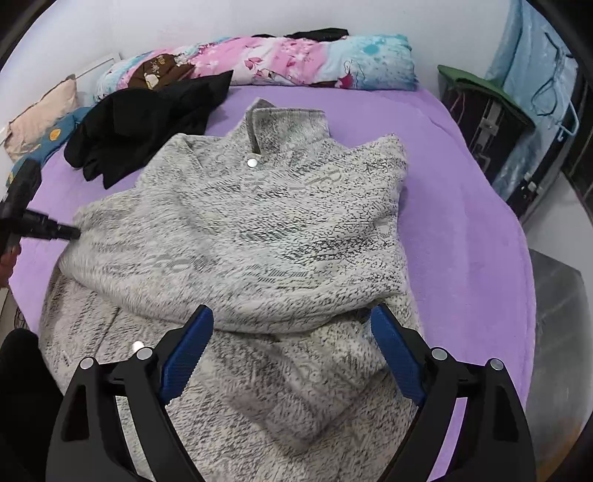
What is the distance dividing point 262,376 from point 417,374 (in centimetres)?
15.5

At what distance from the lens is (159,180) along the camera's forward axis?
1.090 ft

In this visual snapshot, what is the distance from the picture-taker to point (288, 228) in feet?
0.744

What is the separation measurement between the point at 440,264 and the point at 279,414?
0.750 feet

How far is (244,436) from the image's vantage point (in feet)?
0.499

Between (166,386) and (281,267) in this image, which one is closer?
(166,386)

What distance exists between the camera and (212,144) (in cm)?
39.6

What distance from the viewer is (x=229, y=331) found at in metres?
0.195

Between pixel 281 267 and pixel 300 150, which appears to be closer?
pixel 281 267

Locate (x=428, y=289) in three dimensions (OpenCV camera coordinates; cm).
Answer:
(14.4, 4.2, 20.7)

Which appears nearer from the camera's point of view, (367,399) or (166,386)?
(166,386)

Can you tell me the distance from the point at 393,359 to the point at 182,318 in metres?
0.183

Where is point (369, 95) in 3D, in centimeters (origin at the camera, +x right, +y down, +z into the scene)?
(25.4, -50.5, 59.2)

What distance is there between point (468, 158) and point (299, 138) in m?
0.379

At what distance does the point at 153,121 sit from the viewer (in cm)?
39.0

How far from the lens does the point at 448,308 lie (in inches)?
7.41

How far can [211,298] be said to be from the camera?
184mm

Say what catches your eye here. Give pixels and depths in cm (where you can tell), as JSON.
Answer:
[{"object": "blue curtain", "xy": [537, 74]}, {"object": "purple bed", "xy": [463, 223], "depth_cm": 25.4}, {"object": "black garment", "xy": [148, 119], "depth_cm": 38.5}, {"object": "large grey-and-white knit sweater", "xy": [259, 230], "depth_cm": 23.2}, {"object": "dark case", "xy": [489, 122]}]
